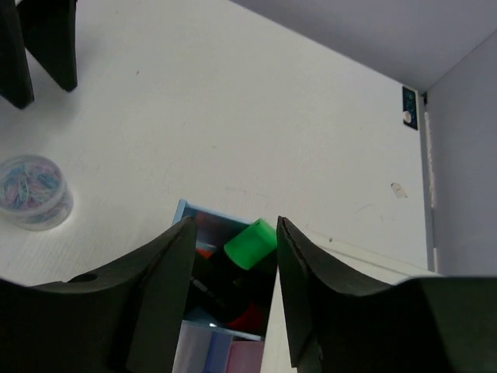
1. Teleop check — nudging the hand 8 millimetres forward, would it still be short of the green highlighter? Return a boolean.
True
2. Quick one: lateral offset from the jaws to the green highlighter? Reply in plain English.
Maybe 5 millimetres right.
